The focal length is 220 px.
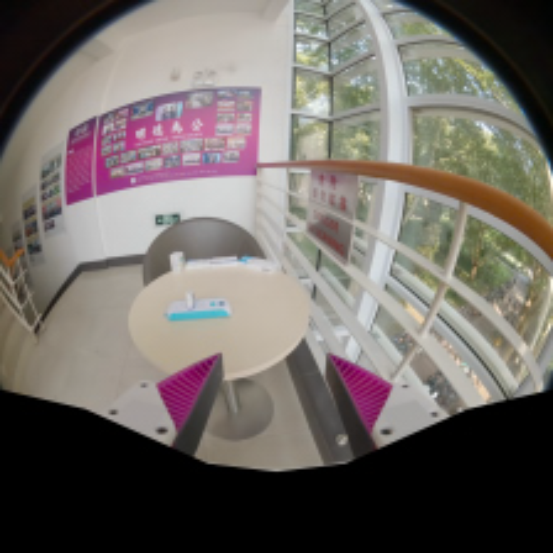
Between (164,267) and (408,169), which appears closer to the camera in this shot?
(408,169)

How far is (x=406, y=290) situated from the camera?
153.2 cm

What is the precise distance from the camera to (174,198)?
231.7 centimetres

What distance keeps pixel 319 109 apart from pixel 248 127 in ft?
3.36

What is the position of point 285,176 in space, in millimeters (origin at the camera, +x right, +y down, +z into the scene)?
(103, -1231, 2490)

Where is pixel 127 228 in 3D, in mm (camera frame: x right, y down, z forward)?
(-1982, -627, 2303)

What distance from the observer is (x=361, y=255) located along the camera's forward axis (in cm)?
217.8

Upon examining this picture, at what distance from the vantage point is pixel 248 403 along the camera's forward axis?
3.503 feet

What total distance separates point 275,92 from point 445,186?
267.4 centimetres

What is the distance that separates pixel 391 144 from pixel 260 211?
63.86 inches

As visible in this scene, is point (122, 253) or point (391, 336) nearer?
point (391, 336)

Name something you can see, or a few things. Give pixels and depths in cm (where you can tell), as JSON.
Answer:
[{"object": "grey chair", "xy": [203, 243], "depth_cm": 141.1}, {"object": "wooden handrail", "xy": [408, 178], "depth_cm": 33.6}, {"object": "round white table", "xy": [218, 334], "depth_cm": 53.3}, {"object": "pale floor", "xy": [87, 334]}]

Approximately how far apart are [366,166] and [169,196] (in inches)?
97.93

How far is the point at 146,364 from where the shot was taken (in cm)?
122.1

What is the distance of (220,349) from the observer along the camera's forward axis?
0.49 m

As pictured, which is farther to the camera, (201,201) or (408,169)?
(201,201)

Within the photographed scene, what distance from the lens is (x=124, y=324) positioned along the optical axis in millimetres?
1526

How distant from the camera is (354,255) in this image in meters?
2.30
